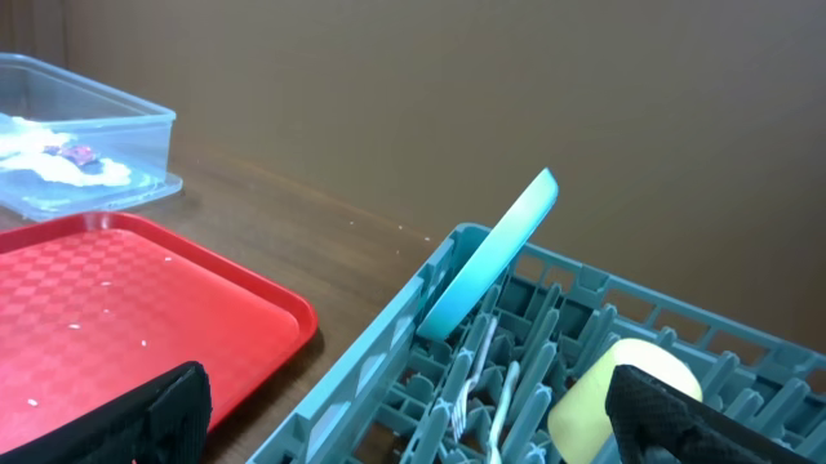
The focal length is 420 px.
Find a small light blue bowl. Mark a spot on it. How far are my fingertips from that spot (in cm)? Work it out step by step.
Where the fingertips would meet: pixel (408, 384), depth ≈ 9.5 cm
Small light blue bowl: pixel (520, 221), depth ≈ 30.1 cm
Ahead = object depth − fingertip depth = 30.1 − 9.5 = 20.6 cm
Right of the fingertips ≈ 8.1 cm
Down from the fingertips ≈ -4.2 cm
Total distance = √(ahead² + right² + down²) = √(20.6² + 8.1² + (-4.2)²) = 22.5 cm
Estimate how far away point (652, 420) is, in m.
0.078
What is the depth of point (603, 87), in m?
0.514
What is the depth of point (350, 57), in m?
0.625
